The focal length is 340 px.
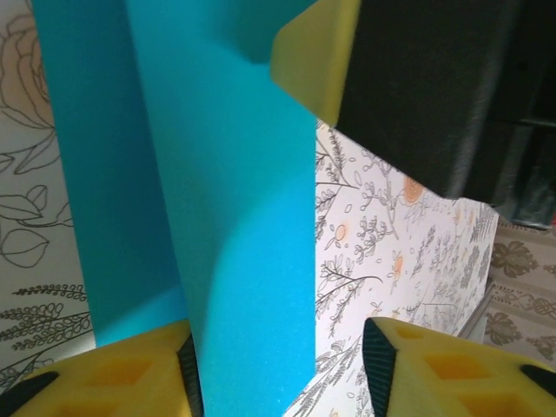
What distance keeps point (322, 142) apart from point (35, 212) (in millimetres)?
113

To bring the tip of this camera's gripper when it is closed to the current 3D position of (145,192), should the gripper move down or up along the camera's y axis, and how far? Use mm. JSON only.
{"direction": "up", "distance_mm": 39}

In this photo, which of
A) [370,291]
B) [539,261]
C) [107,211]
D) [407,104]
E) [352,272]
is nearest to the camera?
[407,104]

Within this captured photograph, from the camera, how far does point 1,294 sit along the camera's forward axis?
7.8cm

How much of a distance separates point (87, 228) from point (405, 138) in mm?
82

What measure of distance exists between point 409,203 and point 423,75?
0.193 metres

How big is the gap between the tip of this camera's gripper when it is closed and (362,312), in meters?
0.143

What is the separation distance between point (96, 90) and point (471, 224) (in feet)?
1.377

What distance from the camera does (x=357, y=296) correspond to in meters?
0.213

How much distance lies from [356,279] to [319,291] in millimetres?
39

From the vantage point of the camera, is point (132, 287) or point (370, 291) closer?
point (132, 287)

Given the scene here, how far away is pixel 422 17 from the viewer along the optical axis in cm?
6.4

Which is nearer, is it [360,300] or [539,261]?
[360,300]

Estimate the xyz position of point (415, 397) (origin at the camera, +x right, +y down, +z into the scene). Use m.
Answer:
(0.025, 0.035, 0.062)

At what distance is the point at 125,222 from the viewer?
0.312 ft

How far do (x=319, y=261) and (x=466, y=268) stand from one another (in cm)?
32.8

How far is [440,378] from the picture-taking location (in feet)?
0.215

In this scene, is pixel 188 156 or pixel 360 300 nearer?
pixel 188 156

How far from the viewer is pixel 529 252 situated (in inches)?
21.65

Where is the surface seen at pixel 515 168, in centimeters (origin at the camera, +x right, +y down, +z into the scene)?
(5.4, -0.9, 7.7)

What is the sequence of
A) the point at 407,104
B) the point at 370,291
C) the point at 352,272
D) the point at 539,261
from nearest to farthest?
1. the point at 407,104
2. the point at 352,272
3. the point at 370,291
4. the point at 539,261

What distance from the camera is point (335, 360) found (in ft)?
0.684

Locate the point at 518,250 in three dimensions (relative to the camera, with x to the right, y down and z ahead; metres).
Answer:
(0.396, 0.070, 0.560)

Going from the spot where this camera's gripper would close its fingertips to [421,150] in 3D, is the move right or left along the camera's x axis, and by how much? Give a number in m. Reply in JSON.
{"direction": "right", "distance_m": 0.028}

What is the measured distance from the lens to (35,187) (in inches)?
3.09

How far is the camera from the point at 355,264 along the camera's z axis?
20.3 cm

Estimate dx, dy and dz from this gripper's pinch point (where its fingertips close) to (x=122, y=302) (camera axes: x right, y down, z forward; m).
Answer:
(-0.049, -0.007, 0.006)
